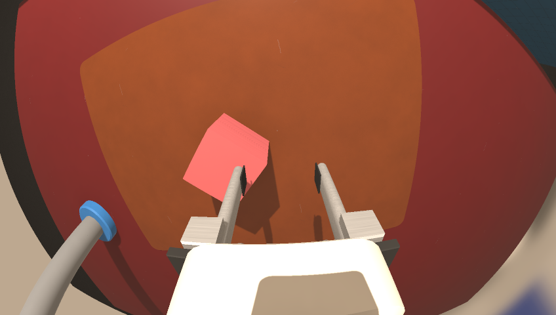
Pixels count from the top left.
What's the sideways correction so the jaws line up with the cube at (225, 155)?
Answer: I'd say 0.047 m to the left.
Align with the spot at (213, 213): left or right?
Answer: Left, judging by the image.
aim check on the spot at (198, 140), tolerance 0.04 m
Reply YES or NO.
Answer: NO
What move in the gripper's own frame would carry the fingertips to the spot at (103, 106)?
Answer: Roughly 0.239 m to the left, 0.055 m up and 0.075 m forward.
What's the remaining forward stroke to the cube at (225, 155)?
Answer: The cube at (225, 155) is 0.014 m ahead.
